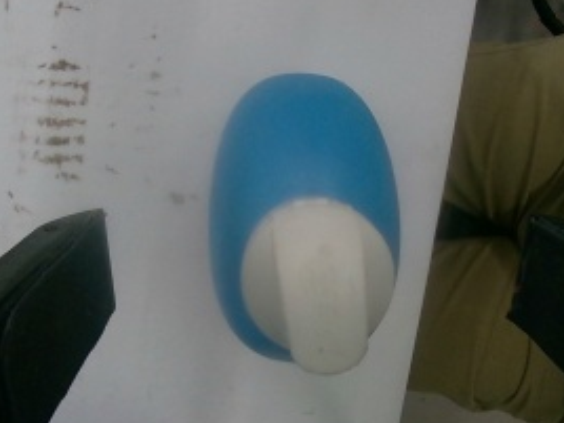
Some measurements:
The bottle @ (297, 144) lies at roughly 112 mm from the camera.
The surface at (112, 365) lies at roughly 294 mm from the camera.
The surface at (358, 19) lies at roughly 269 mm from the camera.
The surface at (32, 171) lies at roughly 273 mm from the camera.
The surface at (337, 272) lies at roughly 89 mm from the camera.
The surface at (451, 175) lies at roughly 444 mm from the camera.
